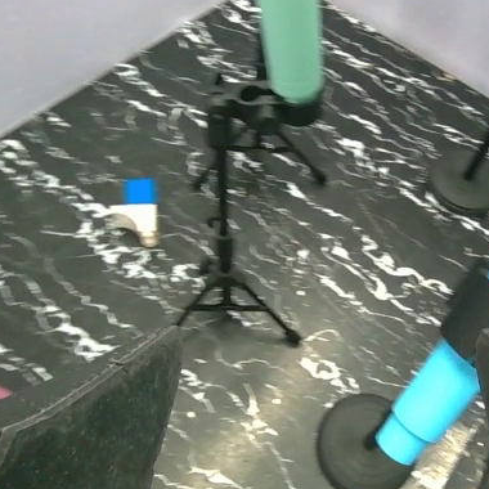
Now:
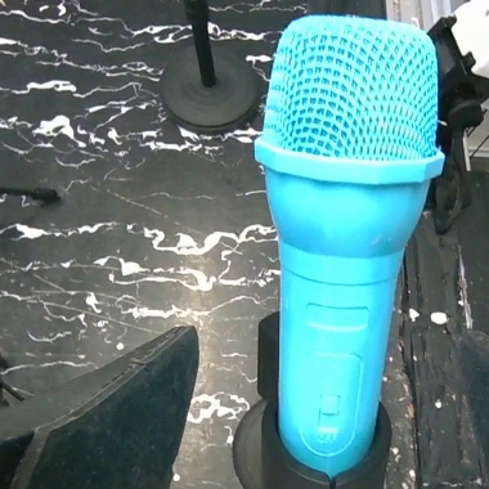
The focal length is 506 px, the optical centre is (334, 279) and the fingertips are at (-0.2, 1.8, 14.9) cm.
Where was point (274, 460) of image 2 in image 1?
[477, 282]
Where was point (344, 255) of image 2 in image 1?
out of view
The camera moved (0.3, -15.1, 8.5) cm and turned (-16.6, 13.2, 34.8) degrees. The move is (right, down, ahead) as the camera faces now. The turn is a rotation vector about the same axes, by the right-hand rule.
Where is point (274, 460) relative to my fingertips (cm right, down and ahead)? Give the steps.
Same point in image 1: (477, 282)
Lens distortion: small
Without the rotation = (477, 282) rotated by (16.6, -13.2, -34.8) degrees = (299, 91)
Parallax in y = 91 − 460 = -369 px
Pixels from centre = 91 − 279 = -188 px
Depth = (focal length × move down − pixels from centre × move ahead) / parallax = (506 × (-15.1) − (-188) × 8.5) / (-369) = (-7640.6 − (-1598)) / (-369) = -6042.6 / (-369) = 16.4 cm
Right of the camera = (x − centre x) × depth / focal length = (274 − 334) × 16.4 / 506 = -1.9 cm
Down from the camera = (y − centre y) × depth / focal length = (460 − 279) × 16.4 / 506 = 5.9 cm
From the fingertips = (right, down, depth) − fingertips = (-1.9, 5.9, 16.4) − (-0.2, 1.8, 14.9) = (-1.7, 4.1, 1.5) cm
Between the fingers? no
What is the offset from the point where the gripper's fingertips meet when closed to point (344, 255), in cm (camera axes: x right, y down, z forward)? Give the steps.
Same point in image 1: out of view, so can't triangulate
Depth ≈ 13.0 cm
Right of the camera = (x − centre x) × depth / focal length = (344 − 334) × 13.0 / 506 = 0.3 cm
Down from the camera = (y − centre y) × depth / focal length = (255 − 279) × 13.0 / 506 = -0.6 cm
From the fingertips = (right, down, depth) − fingertips = (0.3, -0.6, 13.0) − (-0.2, 1.8, 14.9) = (0.5, -2.4, -1.9) cm
Between the fingers? no
